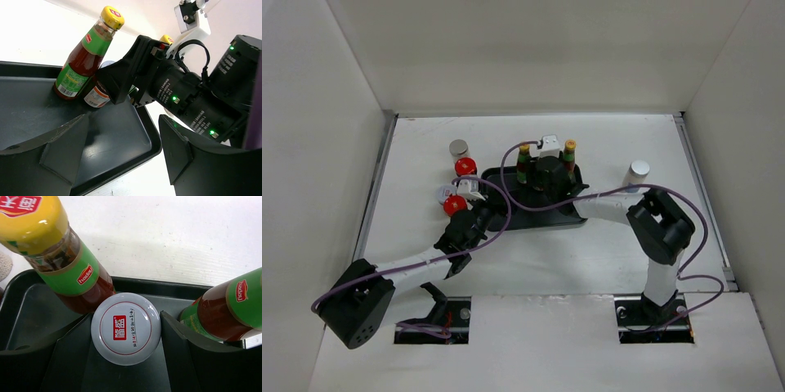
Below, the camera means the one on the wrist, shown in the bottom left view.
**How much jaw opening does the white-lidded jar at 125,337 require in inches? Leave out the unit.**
2.3

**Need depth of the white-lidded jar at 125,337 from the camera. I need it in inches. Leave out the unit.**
5.1

